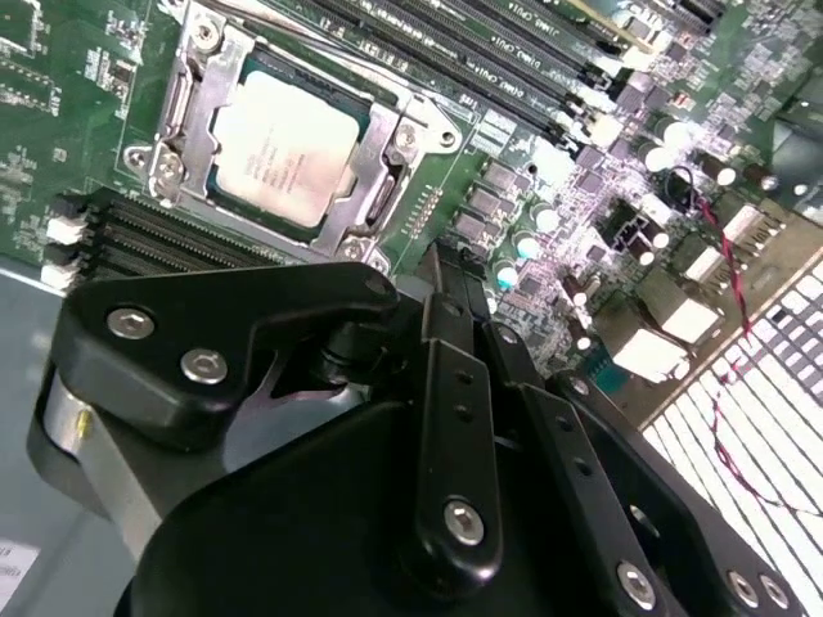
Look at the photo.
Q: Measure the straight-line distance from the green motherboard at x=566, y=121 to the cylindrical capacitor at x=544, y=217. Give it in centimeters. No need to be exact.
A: 3 centimetres
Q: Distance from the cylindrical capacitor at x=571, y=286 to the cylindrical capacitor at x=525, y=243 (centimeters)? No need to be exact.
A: 3 centimetres
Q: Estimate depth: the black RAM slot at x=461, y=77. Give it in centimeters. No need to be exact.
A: 16 centimetres
